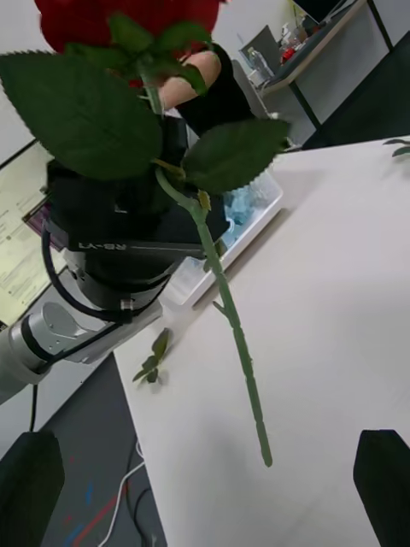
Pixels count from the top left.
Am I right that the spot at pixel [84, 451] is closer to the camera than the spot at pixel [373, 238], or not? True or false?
false
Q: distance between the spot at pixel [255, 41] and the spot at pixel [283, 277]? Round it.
Looks like 191 centimetres.
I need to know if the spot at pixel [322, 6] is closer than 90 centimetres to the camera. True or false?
false
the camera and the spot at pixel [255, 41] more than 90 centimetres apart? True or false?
true
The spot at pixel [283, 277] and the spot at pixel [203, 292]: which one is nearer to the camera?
Looks like the spot at pixel [283, 277].
